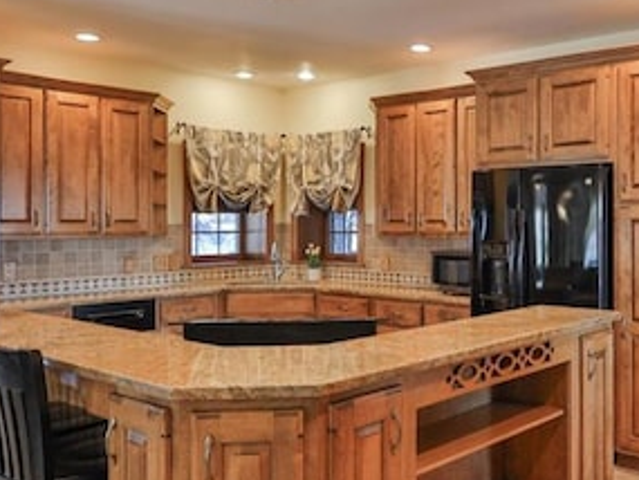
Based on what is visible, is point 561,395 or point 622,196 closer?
point 561,395

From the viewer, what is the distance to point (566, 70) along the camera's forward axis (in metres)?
4.14

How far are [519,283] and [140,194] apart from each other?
2.94 meters

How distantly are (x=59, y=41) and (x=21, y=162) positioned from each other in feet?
2.97

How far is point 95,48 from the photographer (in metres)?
5.49

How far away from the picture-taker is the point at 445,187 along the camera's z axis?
17.5 feet

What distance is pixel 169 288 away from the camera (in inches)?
241

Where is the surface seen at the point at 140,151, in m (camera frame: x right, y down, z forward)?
(-1.30, -0.67, 5.64)

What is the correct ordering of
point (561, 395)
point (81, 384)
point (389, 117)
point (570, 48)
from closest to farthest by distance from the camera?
1. point (81, 384)
2. point (561, 395)
3. point (570, 48)
4. point (389, 117)

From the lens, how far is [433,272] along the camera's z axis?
219 inches

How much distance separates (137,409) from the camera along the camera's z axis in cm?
192

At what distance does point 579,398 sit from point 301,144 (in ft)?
14.6

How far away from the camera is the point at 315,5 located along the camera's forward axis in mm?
4156

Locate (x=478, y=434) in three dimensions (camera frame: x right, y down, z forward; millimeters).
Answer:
(556, 668, 2431)

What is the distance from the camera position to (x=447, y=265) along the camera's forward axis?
5.37m

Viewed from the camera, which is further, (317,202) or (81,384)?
(317,202)

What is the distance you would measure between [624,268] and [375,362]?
2.53 m

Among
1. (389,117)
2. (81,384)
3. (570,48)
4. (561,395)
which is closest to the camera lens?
(81,384)

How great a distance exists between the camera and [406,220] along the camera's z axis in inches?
221

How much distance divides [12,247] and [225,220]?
1824 millimetres

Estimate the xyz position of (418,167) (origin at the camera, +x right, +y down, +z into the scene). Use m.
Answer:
(0.79, -0.57, 5.54)

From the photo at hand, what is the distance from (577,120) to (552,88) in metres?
0.26
